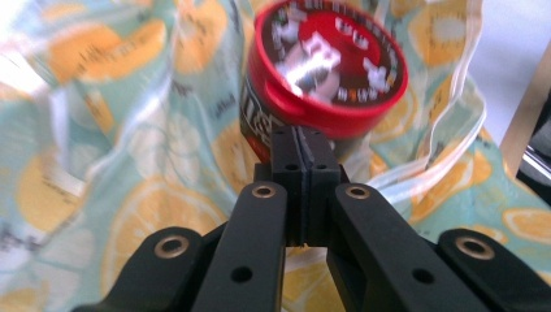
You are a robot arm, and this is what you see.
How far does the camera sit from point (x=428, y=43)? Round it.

7 inches or so.

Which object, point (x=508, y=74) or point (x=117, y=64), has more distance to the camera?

point (x=508, y=74)

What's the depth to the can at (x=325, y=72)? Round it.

It's 4 inches away.

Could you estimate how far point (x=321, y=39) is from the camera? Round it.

Point (x=321, y=39) sits about 4 inches away.

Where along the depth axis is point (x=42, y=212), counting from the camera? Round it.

I'd say 4 inches.

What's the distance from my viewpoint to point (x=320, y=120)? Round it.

Roughly 4 inches.

